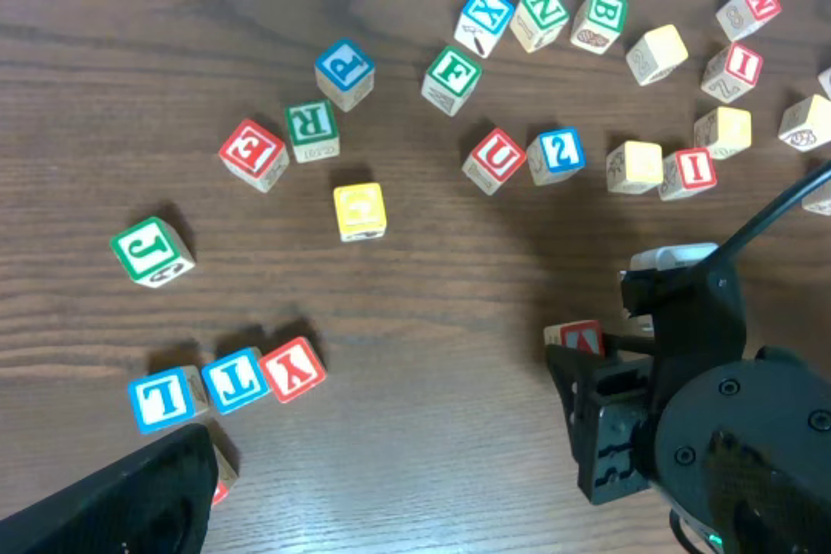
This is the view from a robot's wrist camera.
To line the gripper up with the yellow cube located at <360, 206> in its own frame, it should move 60 mm to the left and 29 mm down.
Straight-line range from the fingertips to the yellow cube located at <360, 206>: 247 mm.
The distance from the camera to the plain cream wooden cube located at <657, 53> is 385 mm.
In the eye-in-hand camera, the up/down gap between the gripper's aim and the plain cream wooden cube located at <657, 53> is 59 mm up.
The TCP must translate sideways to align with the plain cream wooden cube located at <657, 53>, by 157 mm to the right.
